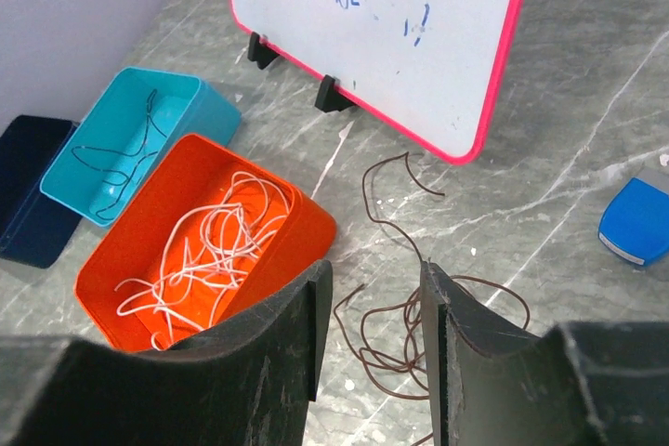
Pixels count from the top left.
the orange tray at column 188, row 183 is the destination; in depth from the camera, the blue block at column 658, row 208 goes farther
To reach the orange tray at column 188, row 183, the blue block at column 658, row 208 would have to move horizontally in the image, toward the left.
